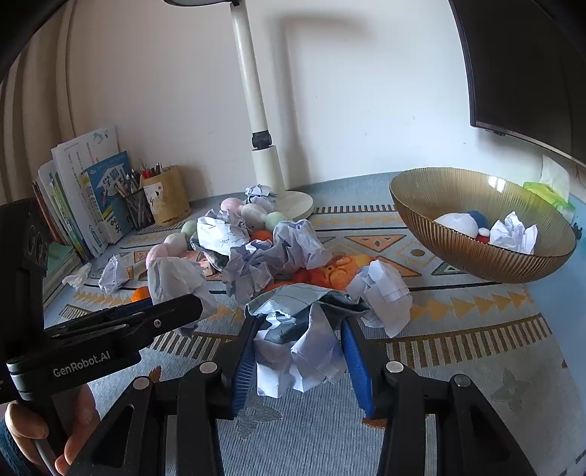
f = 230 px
[request] depth of the spot at (404, 383)
Answer in centimetres. Digits only.
[reply] 5.9
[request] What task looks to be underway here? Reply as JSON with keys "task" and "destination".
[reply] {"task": "picking up crumpled wads from the table", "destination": "probably the large bowl"}
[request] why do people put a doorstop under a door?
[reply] to keep it from swinging shut
[request] Check whether the distance from the camera to the gold ribbed bowl seen at (459, 251) is below 40 centimeters.
[reply] Yep.
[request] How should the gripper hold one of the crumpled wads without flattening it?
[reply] Close the fingers gently around its middle and stop as soon as it's held.
[request] Tell me the distance from the viewpoint to the crumpled grey-and-white paper wad seen at (295, 335). Answer in centimetres. Digits only.
[reply] 9.9
[request] How far is the pen cup seen at (166, 199) from where the picture was taken? Answer in centimetres. Digits only.
[reply] 44.9
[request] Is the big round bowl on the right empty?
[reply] No, there are a few crumpled items in it.
